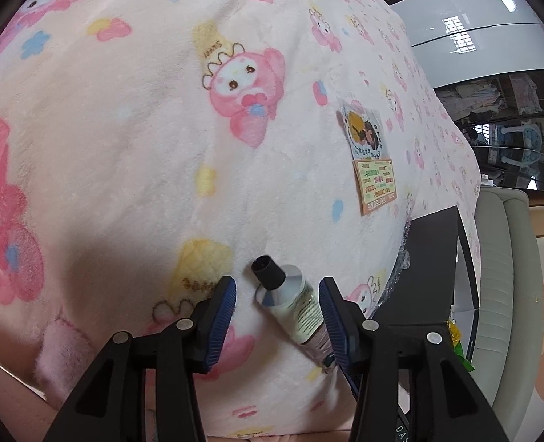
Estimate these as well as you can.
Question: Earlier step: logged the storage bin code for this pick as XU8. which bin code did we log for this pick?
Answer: The logged bin code was XU8.

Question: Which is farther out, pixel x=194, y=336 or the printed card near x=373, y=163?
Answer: printed card near x=373, y=163

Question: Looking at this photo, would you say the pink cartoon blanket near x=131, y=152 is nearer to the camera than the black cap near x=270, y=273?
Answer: yep

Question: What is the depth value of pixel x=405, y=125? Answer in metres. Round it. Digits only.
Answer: 0.35

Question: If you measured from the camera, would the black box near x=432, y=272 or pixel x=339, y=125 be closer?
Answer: pixel x=339, y=125

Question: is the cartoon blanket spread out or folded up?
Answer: spread out

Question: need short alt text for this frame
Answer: Black-capped bottle on a cartoon blanket

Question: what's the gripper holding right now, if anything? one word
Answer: Nothing

